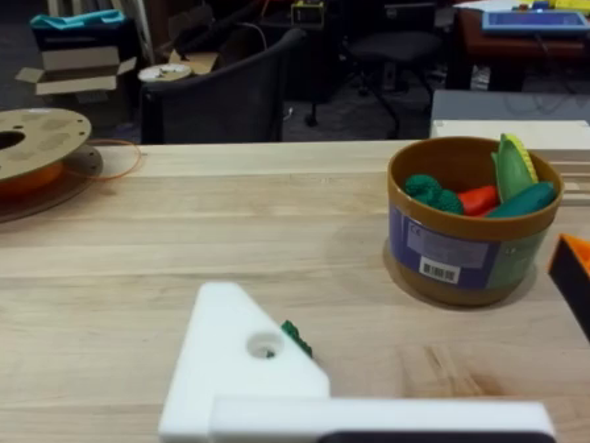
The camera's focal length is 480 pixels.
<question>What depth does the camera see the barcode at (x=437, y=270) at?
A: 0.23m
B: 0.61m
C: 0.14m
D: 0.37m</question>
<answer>D: 0.37m</answer>
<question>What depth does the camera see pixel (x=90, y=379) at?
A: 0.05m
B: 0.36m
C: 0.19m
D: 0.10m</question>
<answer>B: 0.36m</answer>
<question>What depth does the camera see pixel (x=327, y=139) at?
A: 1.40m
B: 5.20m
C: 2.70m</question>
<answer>C: 2.70m</answer>
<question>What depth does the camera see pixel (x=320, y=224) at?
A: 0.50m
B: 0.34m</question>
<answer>A: 0.50m</answer>
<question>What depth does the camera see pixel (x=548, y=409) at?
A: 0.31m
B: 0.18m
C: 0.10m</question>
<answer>A: 0.31m</answer>
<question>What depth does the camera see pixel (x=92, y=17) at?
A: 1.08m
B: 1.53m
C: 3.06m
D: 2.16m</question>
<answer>C: 3.06m</answer>
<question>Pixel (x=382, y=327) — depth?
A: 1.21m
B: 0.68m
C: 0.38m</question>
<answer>C: 0.38m</answer>
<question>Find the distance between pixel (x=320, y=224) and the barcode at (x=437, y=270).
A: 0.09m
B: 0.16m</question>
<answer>B: 0.16m</answer>
